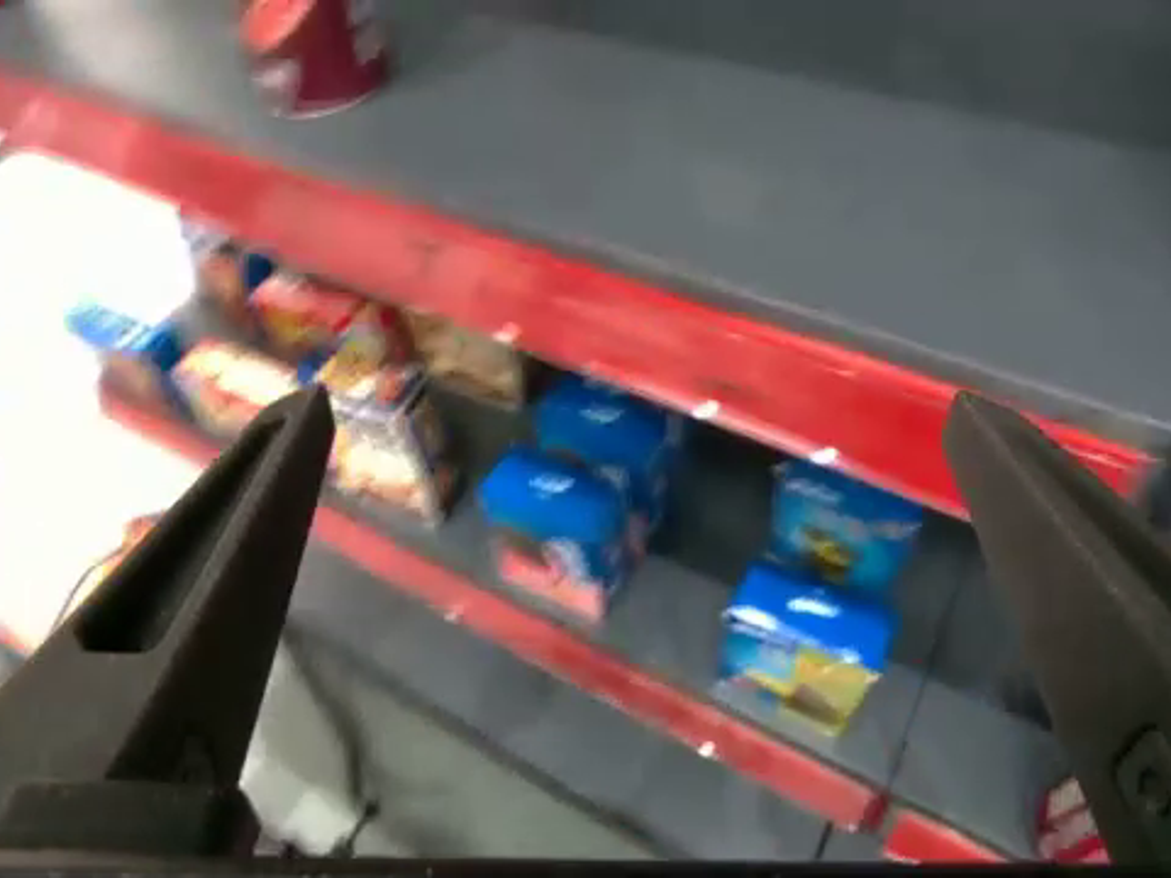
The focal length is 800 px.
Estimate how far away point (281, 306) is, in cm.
72.0
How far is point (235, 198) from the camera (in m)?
0.373
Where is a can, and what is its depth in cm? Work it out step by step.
Position in the image: (311, 37)
Edges: (252, 58), (386, 58)
Apparent size = 386 − 252 = 134 px
Actual size ≈ 5.9 cm
Depth = focal length × actual size ÷ apparent size = 800 × 5.9 ÷ 134 = 35.2 cm
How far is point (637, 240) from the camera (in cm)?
30.4
